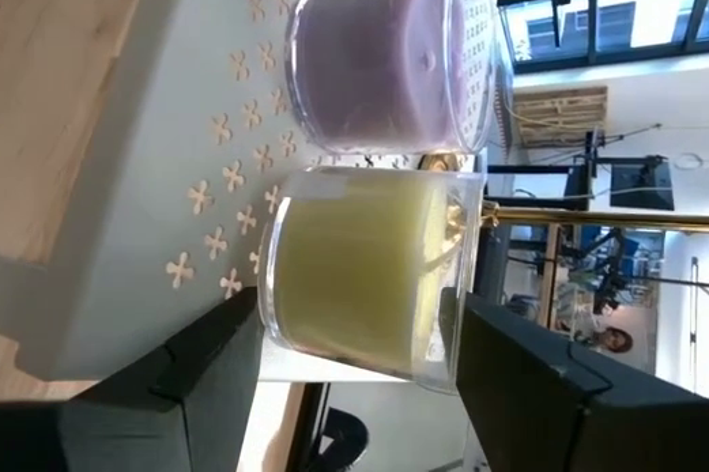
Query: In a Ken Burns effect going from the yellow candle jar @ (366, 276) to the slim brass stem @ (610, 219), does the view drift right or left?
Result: right
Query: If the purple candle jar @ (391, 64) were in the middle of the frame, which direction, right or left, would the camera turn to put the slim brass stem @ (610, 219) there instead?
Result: right
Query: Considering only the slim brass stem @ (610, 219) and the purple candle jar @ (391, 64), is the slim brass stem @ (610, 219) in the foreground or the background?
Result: the background
